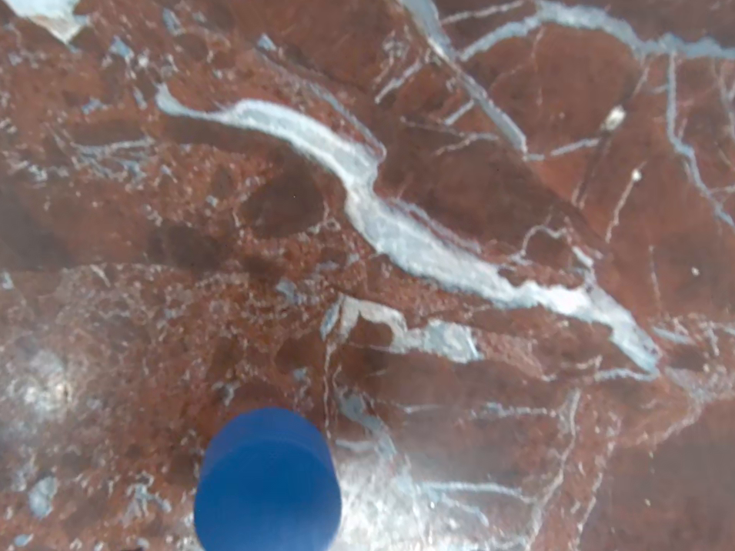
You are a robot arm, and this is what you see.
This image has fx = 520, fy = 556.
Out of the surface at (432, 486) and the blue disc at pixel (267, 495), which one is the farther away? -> Looks like the surface at (432, 486).
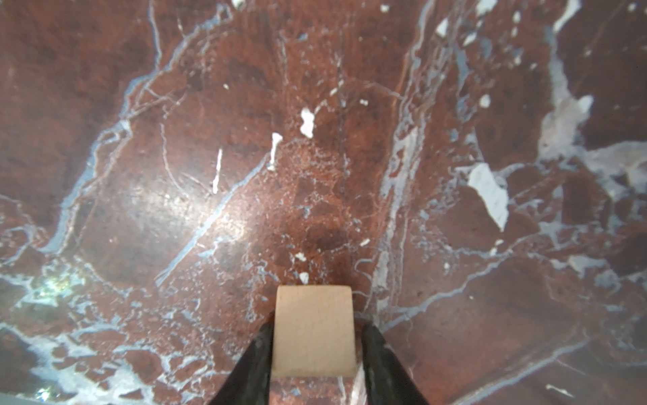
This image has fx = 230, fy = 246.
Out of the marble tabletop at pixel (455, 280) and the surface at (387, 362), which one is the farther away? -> Looks like the marble tabletop at pixel (455, 280).
